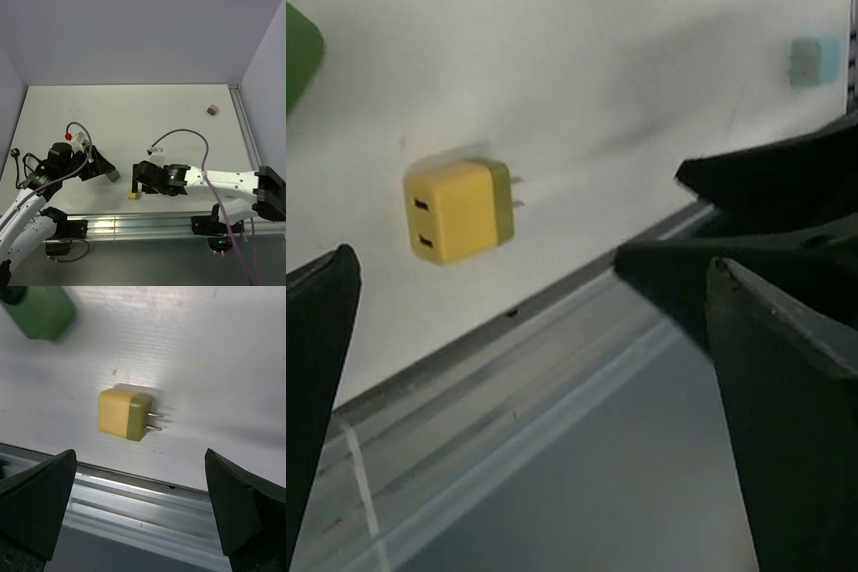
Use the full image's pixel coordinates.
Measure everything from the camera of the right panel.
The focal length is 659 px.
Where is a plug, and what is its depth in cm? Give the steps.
Location: (459, 210)
Edges: (405, 209), (513, 209)
Apparent size = 513 − 405 = 108 px
Physical size ≈ 5.1 cm
Depth = focal length × physical size / apparent size = 659 × 5.1 / 108 = 31.1 cm
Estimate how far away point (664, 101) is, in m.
0.446
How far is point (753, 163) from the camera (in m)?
0.307
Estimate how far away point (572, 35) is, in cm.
36.7
